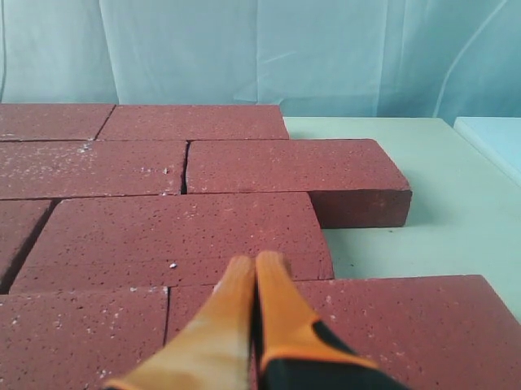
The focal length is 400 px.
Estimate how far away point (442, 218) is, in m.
0.457
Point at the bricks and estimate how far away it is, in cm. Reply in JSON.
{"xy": [180, 232], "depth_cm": 34.4}
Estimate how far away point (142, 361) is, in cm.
23.8
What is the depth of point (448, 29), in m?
0.669
